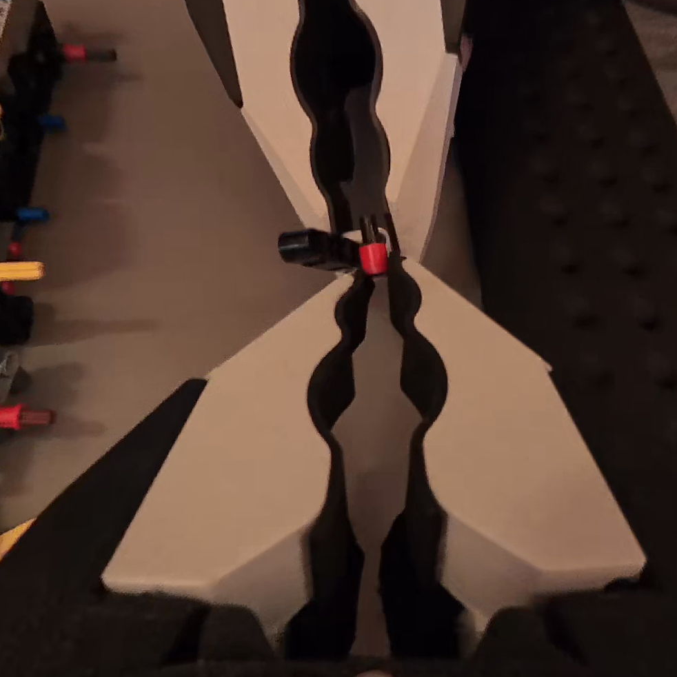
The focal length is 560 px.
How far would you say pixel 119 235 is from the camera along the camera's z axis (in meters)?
0.21

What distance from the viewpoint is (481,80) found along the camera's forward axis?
236 millimetres

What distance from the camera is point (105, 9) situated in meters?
0.27

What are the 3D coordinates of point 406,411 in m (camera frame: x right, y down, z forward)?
(0.024, 0.023, 0.181)

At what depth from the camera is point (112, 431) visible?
17.6 centimetres

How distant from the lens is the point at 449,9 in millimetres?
145

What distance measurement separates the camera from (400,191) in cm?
15.8

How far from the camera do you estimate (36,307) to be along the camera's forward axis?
0.20 m

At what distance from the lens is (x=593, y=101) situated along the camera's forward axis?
0.752 ft

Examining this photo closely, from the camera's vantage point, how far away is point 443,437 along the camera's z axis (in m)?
0.08
